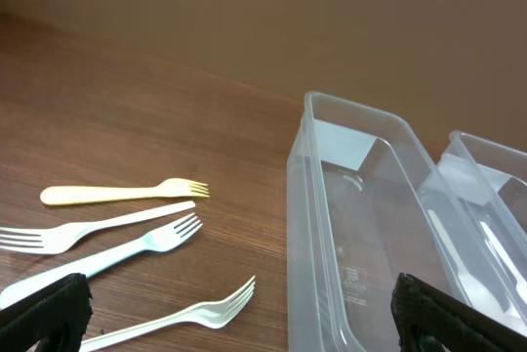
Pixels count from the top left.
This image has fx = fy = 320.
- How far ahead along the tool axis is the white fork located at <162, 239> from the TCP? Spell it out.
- Sixteen centimetres
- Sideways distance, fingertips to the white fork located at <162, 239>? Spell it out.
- Seven centimetres to the left
